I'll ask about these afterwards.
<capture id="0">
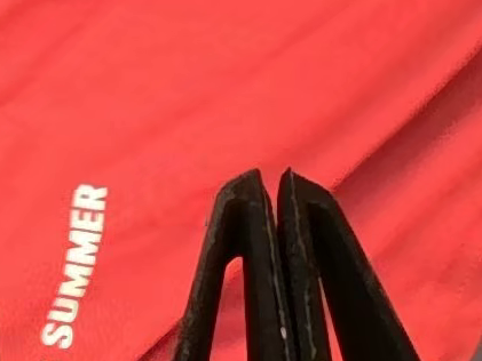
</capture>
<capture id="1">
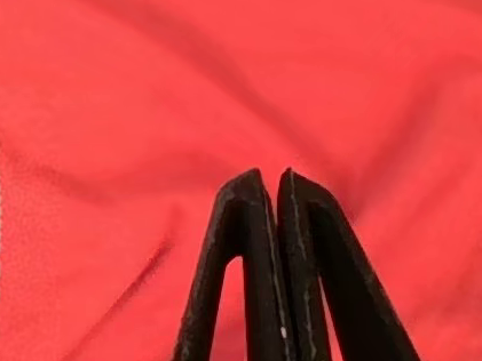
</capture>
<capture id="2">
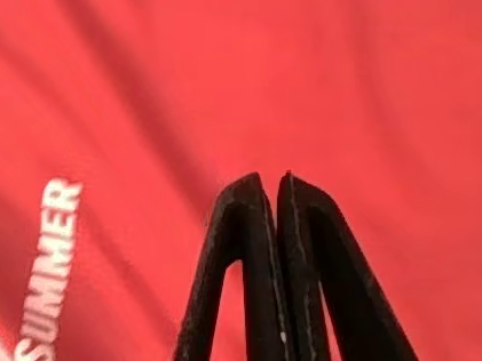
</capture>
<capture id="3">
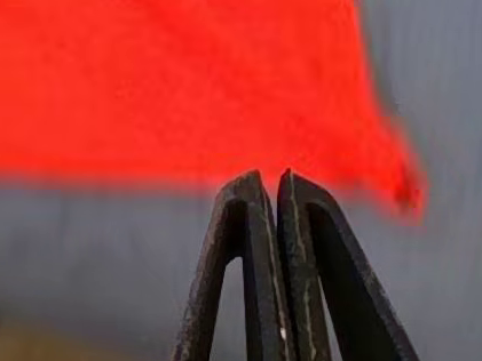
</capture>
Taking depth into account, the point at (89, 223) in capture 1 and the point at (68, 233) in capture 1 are 0.8 cm apart.
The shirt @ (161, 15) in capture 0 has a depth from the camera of 26.3 cm.
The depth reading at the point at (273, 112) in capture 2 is 21.1 cm.
